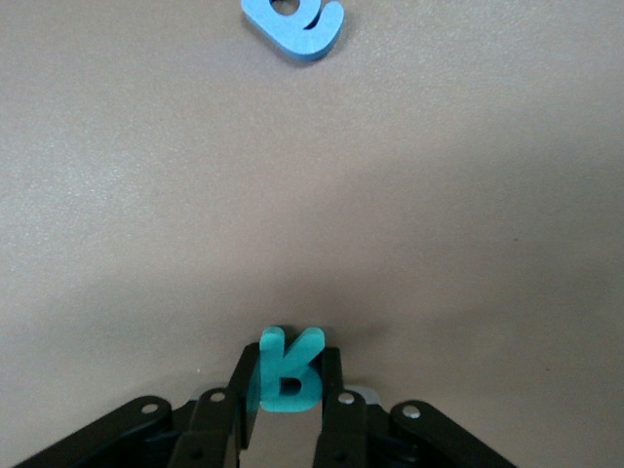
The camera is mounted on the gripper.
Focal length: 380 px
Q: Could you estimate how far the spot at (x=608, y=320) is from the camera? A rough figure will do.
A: Depth: 6 inches.
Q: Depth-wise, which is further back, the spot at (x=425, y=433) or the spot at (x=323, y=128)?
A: Farther: the spot at (x=323, y=128)
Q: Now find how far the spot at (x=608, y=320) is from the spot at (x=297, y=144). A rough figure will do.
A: 6 inches
